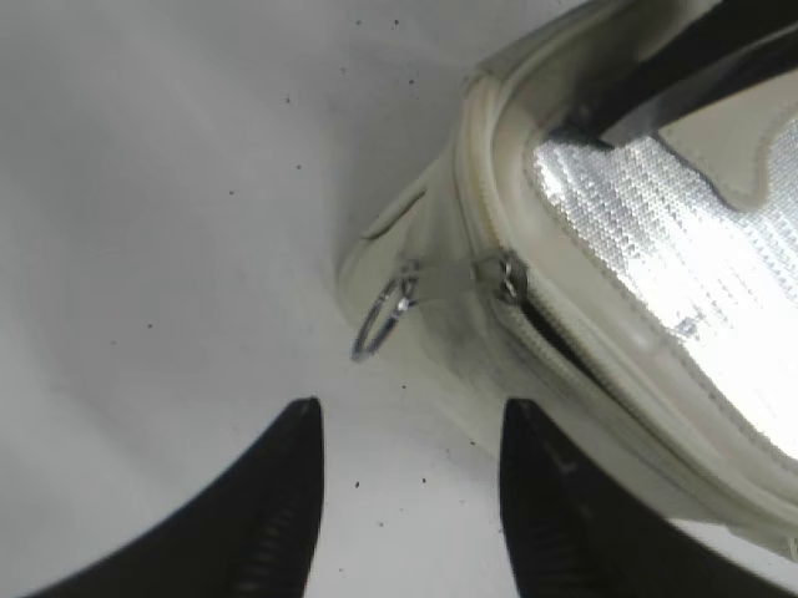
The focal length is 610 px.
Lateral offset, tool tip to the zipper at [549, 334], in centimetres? Right 3.0 centimetres
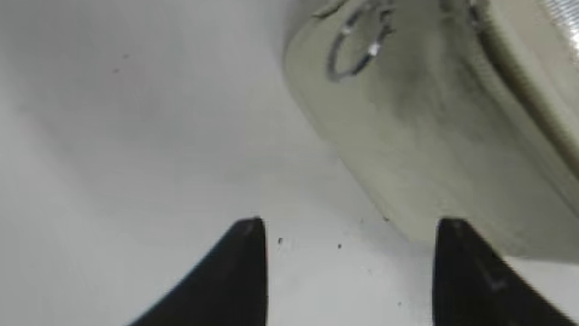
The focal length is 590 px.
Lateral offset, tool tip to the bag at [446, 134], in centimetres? Right 3.1 centimetres
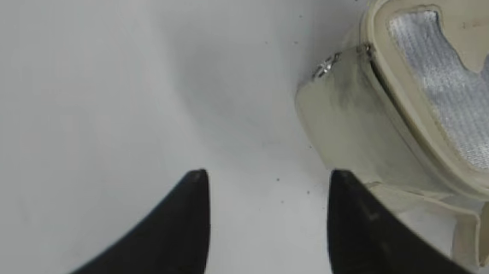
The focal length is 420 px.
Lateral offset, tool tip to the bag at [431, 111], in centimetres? Right 9.9 centimetres
